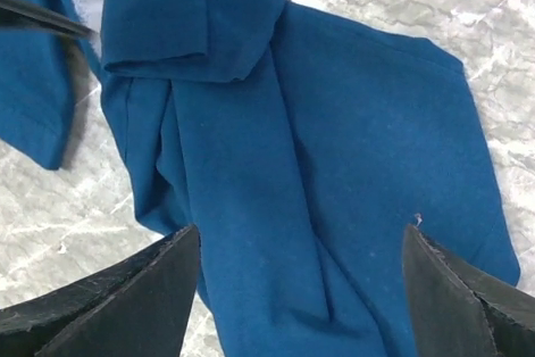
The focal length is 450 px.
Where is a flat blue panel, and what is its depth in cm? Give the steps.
Position in the image: (317, 140)
Edges: (137, 216), (411, 37)
Size in the image = √((411 − 137)² + (216 − 37)²) = 327 px
Physical size ≈ 19.9 cm
Distance = focal length × physical size / size in the image = 450 × 19.9 / 327 = 27.4 cm
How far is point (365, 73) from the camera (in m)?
0.257
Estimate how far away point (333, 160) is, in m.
0.263
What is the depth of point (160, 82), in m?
0.270
